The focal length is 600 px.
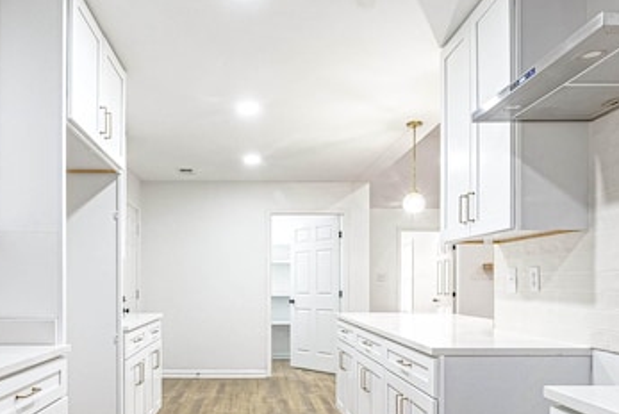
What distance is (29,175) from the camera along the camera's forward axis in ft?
7.67

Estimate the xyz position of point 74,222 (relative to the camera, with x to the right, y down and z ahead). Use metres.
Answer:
(-1.39, 0.09, 3.41)

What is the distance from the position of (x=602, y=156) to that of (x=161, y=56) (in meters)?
2.32

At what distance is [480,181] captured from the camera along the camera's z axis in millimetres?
2846

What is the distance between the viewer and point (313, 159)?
20.4 feet

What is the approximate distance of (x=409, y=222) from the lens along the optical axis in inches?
316

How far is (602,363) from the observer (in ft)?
7.53

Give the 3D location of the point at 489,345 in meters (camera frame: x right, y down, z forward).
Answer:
(0.74, 0.57, 2.48)

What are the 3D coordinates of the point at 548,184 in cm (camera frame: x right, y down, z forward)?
(96, -8, 254)

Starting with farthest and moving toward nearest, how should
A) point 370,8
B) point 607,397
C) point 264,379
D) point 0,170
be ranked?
point 264,379 > point 370,8 > point 0,170 > point 607,397

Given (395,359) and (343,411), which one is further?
(343,411)

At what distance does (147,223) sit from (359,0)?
493cm

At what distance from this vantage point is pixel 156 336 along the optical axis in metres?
4.60

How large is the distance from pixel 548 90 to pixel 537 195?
54cm

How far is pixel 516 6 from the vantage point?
2.56 m

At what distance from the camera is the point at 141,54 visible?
3.43 m

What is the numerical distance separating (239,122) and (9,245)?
276 cm

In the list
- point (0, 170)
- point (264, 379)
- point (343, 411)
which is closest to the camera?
point (0, 170)

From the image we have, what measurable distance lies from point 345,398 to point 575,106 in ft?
9.98

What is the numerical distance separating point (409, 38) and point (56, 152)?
193 centimetres

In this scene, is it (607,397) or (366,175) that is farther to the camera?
(366,175)

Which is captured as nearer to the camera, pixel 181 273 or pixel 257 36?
pixel 257 36

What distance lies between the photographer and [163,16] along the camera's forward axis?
2.98 m
